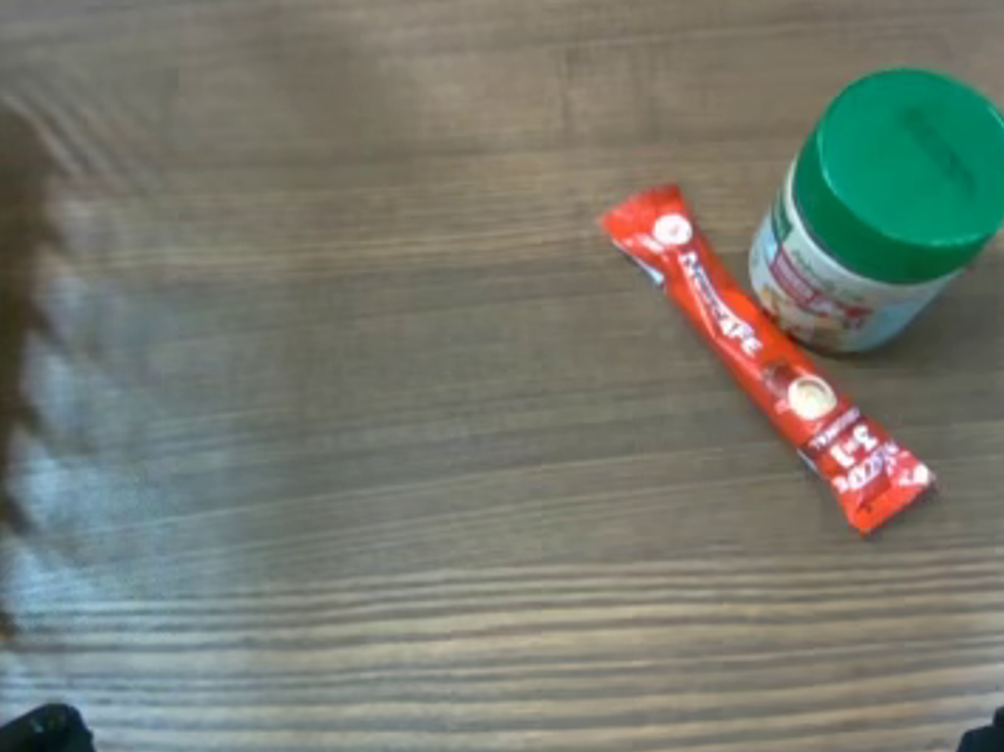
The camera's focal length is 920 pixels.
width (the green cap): 0.06 metres.
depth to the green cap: 0.28 metres.
